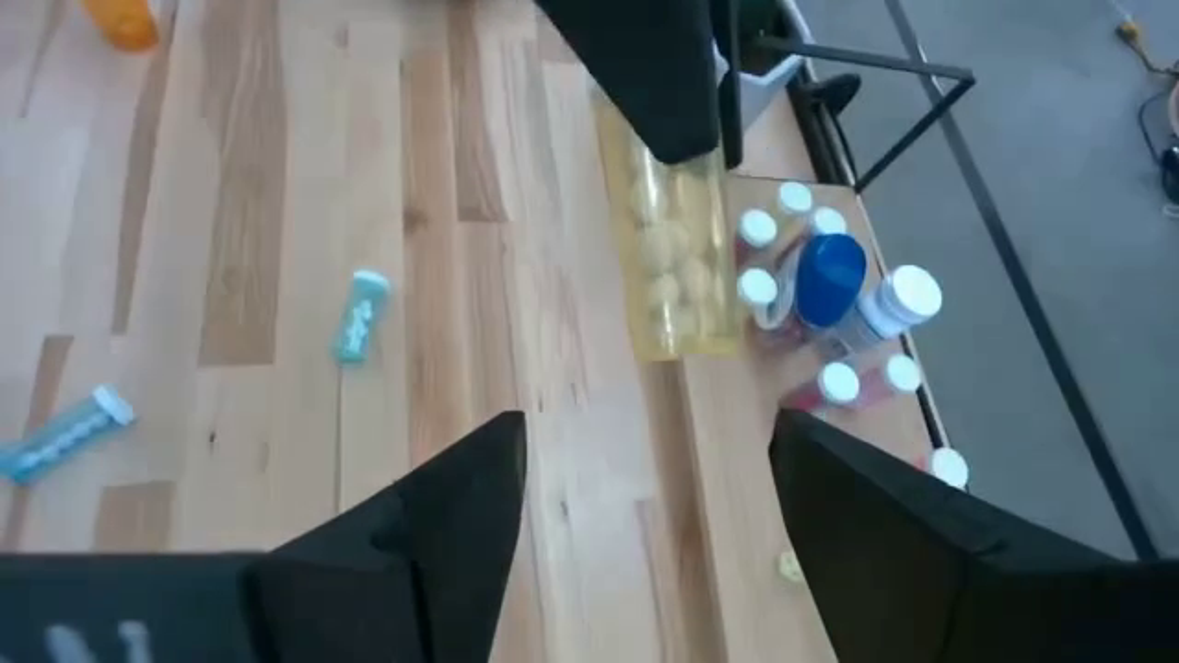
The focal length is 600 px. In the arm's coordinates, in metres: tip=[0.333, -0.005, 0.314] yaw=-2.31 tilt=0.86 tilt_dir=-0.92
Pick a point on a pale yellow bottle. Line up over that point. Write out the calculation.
Pale yellow bottle: pixel (669, 223)
Spot straight below the gripper: (509, 586)
Error right in the picture ≈ -0.001 m
Error up in the picture ≈ 0.034 m
Picture right, in the arm's axes = (cos(yaw), sin(yaw)) = (cos(-2.31), sin(-2.31)) = (-0.674, -0.739)
Picture up, in the arm's axes = (-sin(yaw), cos(yaw)) = (0.739, -0.674)
Move = error right * picture right + error up * picture up = -0.001 * (-0.674, -0.739) + 0.034 * (0.739, -0.674) = (0.026, -0.022) m
New position = tip + move = (0.333, -0.005) + (0.026, -0.022) = (0.359, -0.027) m
Distance to move = sqrt(0.026^2 + (-0.022)^2) = 0.034 m
Already lined up (within 0.02 m)? 0.034 >= 0.02, so no
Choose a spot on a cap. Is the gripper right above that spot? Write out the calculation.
Cap: pixel (833, 264)
Spot straight below the gripper: (509, 586)
Error right in the picture ≈ 0.185 m
Error up in the picture ≈ 0.188 m
Picture right, in the arm's axes = (cos(yaw), sin(yaw)) = (cos(-2.31), sin(-2.31)) = (-0.674, -0.739)
Picture up, in the arm's axes = (-sin(yaw), cos(yaw)) = (0.739, -0.674)
Move = error right * picture right + error up * picture up = 0.185 * (-0.674, -0.739) + 0.188 * (0.739, -0.674) = (0.014, -0.263) m
New position = tip + move = (0.333, -0.005) + (0.014, -0.263) = (0.347, -0.268) m
Distance to move = sqrt(0.014^2 + (-0.263)^2) = 0.263 m
Lined up (within 0.02 m)? 0.263 >= 0.02, so no
